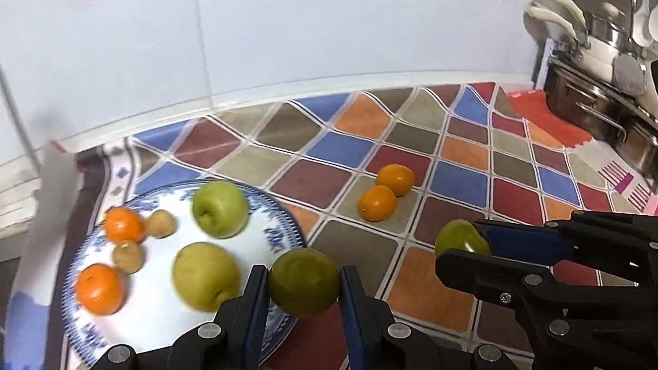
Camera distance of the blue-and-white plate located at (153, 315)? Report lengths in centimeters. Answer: About 19.8 centimeters.
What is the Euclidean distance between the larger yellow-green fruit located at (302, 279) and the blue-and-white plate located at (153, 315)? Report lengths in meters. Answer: They're about 0.157 meters apart.
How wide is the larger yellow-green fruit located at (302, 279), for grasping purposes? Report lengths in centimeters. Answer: Approximately 2.7 centimeters.
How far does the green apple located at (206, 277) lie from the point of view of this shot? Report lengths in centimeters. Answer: I'd say 18.4 centimeters.
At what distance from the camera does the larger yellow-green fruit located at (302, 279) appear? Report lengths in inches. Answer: 4.2 inches, roughly.
